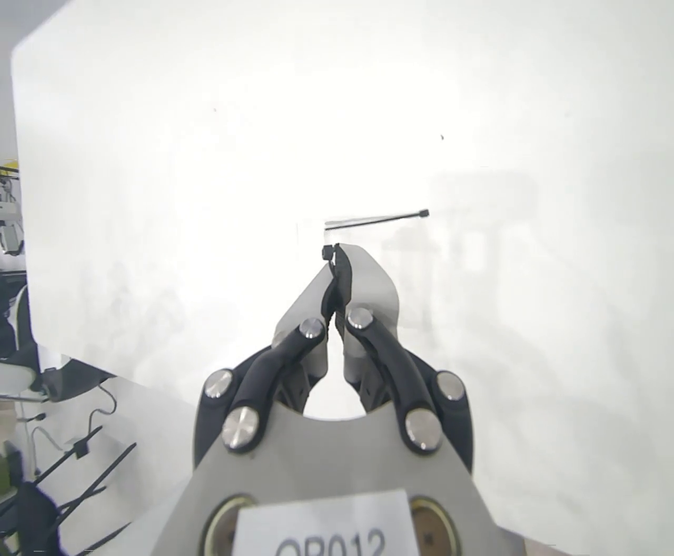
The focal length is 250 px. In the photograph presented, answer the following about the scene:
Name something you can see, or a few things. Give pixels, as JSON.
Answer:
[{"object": "held zip tie", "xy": [327, 251]}, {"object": "loose zip tie", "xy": [376, 219]}]

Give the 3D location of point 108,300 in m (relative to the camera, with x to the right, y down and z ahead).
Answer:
(-0.379, 0.060, 0.377)

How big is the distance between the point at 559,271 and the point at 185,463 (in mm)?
2246

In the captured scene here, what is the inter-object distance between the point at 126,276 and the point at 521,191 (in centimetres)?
49.2

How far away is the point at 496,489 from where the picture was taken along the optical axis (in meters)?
0.174

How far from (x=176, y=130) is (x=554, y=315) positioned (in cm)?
41.8

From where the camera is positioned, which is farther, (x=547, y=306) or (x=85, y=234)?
(x=85, y=234)

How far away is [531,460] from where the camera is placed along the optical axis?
0.165 m

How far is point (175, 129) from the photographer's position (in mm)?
289

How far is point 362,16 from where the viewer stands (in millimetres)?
197

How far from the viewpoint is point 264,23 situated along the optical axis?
23.2cm

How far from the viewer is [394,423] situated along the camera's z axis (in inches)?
2.66

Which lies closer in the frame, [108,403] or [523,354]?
[523,354]

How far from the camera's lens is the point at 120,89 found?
0.322 metres

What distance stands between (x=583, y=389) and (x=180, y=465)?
2.258 meters

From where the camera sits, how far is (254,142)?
24.8 cm

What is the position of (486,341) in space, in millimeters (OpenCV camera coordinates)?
(105, 56, 171)
